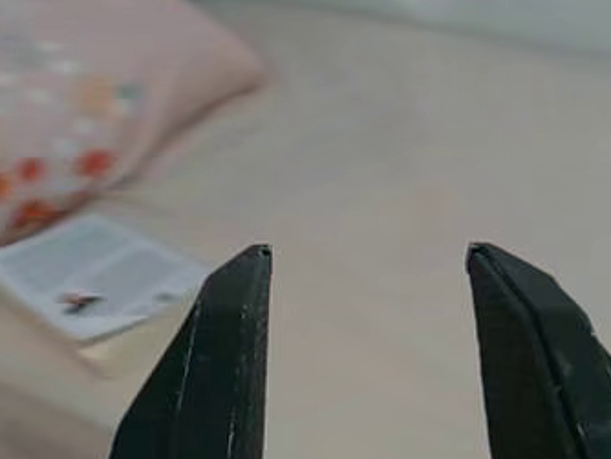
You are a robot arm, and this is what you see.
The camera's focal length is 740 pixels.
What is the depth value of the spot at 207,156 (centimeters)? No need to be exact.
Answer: ~89 centimeters
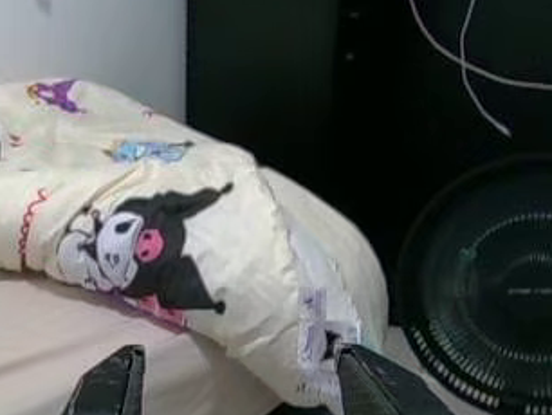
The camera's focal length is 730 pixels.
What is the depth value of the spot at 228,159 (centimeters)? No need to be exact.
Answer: ~96 centimeters
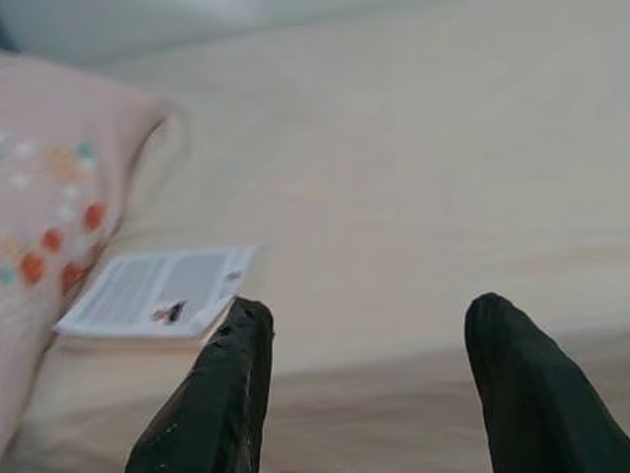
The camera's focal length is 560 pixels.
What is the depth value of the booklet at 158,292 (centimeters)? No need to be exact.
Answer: ~62 centimeters
